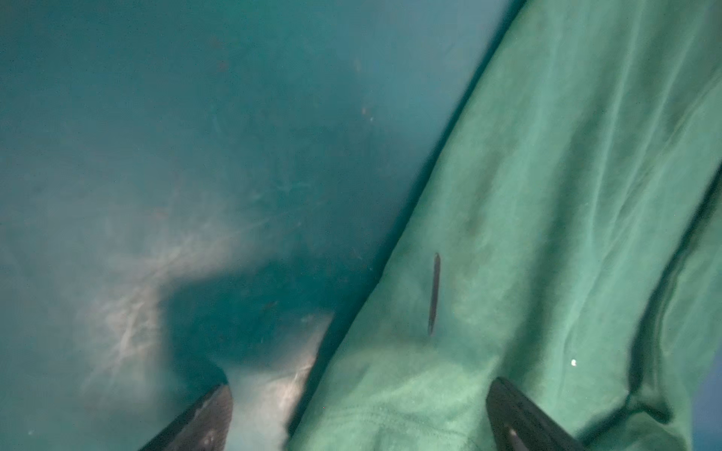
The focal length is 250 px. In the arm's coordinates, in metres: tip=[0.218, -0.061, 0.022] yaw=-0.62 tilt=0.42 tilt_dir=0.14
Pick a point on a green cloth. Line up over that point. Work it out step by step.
Green cloth: at (568, 213)
Spot straight below the gripper: (344, 359)
Error right in the picture ≈ 0.116 m
Error up in the picture ≈ 0.054 m
Picture right, in the arm's axes = (cos(yaw), sin(yaw)) = (cos(-0.62), sin(-0.62)) = (0.814, -0.581)
Picture up, in the arm's axes = (-sin(yaw), cos(yaw)) = (0.581, 0.814)
Move = error right × picture right + error up × picture up = 0.116 × (0.814, -0.581) + 0.054 × (0.581, 0.814) = (0.126, -0.023) m
New position = tip + move = (0.218, -0.061) + (0.126, -0.023) = (0.344, -0.084) m
Distance to move = √(0.126² + (-0.023)²) = 0.128 m
Lined up before the move (within 0.02 m)? 0.128 ≥ 0.02, so no
